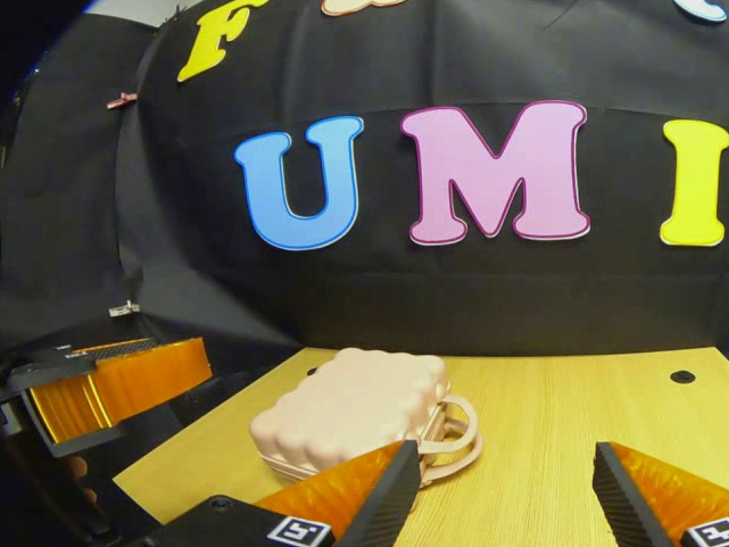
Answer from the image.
Give me the depth of the surface at [438, 439]. In inches, please.
20.1
What's the depth to the surface at [704, 201] (inches)?
18.6
Could you check if the surface at [239, 325] is closer to the camera than 20 inches?
no
How far does the camera sit from the surface at [689, 386] (inches)?
17.9
Say which is nearer to the lens: the surface at [431, 225] or the surface at [249, 199].
surface at [431, 225]
How far does the camera sit from the surface at [353, 247] (inches)?
31.1
